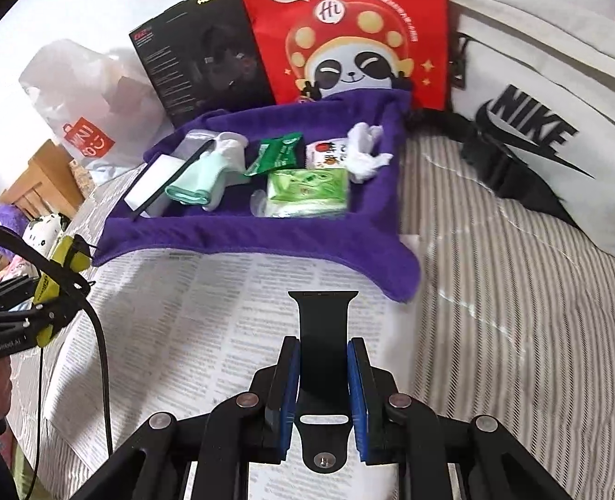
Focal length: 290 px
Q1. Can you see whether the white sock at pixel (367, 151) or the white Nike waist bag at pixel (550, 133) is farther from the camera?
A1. The white sock.

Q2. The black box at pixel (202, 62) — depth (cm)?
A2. Approximately 32.9 centimetres.

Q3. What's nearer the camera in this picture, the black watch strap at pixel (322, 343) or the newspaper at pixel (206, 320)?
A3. The black watch strap.

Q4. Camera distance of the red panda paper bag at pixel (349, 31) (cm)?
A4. Approximately 24.9 centimetres.

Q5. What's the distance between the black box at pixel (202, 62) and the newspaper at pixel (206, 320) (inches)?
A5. Approximately 13.9 inches.

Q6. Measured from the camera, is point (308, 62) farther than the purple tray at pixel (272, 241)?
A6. Yes.

